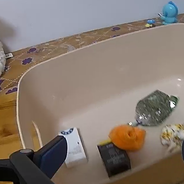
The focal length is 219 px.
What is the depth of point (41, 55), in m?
0.539
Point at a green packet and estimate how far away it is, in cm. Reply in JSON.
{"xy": [156, 109], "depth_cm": 33.0}
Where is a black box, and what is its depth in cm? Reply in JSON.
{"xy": [115, 160], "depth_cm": 25.9}
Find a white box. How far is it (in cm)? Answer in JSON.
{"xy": [74, 152], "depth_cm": 29.3}
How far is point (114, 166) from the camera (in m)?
0.255
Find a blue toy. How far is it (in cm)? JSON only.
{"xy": [169, 13], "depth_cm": 59.4}
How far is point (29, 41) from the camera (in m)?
0.577
